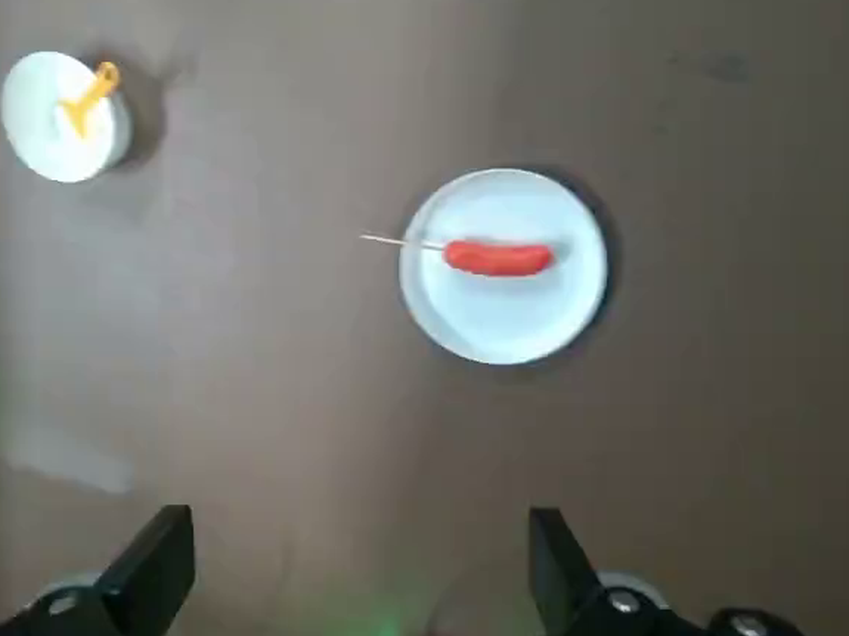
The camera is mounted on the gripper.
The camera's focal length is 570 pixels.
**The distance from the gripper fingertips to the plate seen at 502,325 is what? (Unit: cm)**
From the fingertips, the distance to the plate seen at 502,325 comes to 41.7 centimeters.

